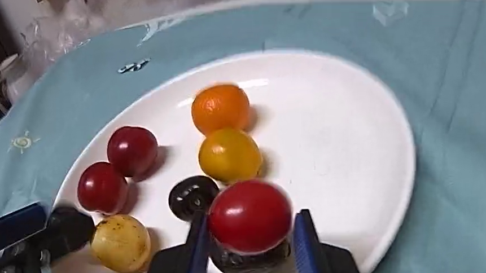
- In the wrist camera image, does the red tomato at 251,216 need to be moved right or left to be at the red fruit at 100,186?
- Left.
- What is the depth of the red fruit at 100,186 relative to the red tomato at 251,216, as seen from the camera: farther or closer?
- Farther.
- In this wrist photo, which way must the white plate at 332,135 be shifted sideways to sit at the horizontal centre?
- Left.
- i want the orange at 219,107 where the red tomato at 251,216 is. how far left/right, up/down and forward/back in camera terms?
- Right: 25 millimetres, down: 48 millimetres, back: 137 millimetres.
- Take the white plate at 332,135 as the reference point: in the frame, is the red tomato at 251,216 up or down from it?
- Down.
